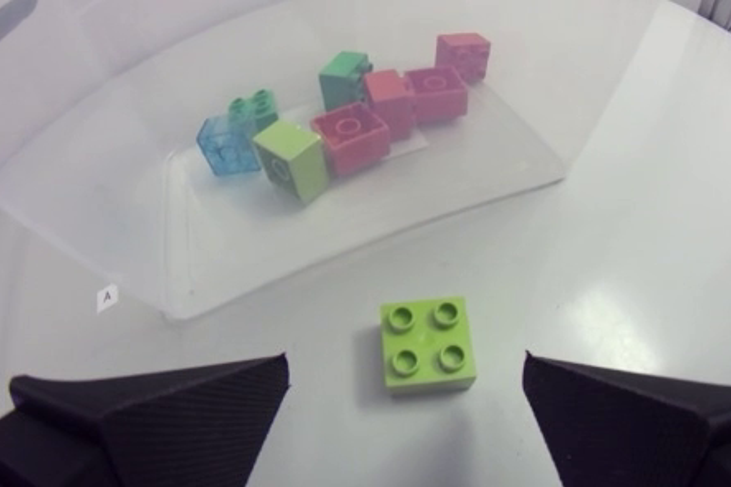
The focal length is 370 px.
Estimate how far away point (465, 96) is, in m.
0.117
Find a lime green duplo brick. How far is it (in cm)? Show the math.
Pixel: (427, 344)
Edges: (380, 349), (471, 340)
Apparent size = √((471 - 380)² + (349 - 340)²) = 91 px
Real size ≈ 3.2 cm
Distance = focal length · real size / apparent size = 370 · 3.2 / 91 = 13.0 cm
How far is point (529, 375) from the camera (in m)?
0.099
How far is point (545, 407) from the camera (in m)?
0.088
